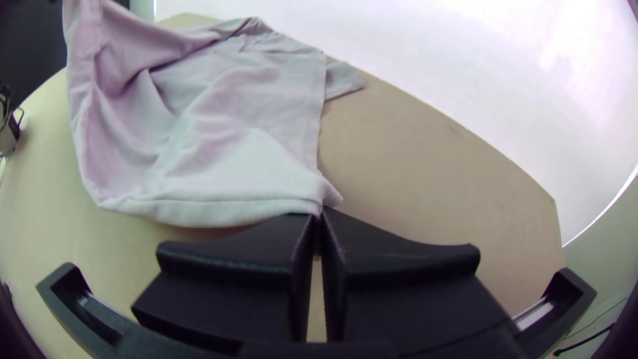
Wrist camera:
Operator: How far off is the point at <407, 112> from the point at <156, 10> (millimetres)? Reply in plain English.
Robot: The Euclidean distance from the point at <156, 10> to the point at <407, 112> measures 1169 mm.
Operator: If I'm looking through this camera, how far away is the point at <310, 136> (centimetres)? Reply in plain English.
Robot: In camera coordinates, the point at <310, 136> has a depth of 26.0 cm.
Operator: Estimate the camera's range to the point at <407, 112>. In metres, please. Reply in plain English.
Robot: The point at <407, 112> appears at a camera distance of 0.347 m.
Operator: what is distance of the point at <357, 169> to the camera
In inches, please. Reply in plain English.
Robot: Along the camera's viewing axis, the point at <357, 169> is 9.5 in out.
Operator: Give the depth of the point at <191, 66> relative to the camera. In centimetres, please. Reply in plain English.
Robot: Relative to the camera, the point at <191, 66> sits at a depth of 30.4 cm.
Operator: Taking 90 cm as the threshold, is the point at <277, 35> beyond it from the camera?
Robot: no
